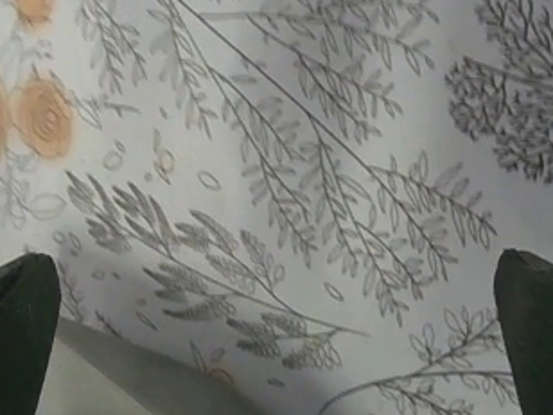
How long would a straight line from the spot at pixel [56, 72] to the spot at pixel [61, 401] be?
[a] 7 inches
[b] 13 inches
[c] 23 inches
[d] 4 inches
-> d
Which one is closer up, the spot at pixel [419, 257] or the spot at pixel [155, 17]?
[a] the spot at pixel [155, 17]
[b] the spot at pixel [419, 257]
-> b
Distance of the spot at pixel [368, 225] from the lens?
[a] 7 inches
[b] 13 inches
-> a
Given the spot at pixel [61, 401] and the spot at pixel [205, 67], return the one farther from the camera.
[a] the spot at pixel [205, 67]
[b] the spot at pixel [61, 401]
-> b
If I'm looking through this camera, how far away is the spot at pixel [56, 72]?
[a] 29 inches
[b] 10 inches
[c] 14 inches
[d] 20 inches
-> b
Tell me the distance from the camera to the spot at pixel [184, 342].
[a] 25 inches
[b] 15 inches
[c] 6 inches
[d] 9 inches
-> d
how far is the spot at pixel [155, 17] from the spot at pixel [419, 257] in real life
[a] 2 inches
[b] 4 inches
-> b
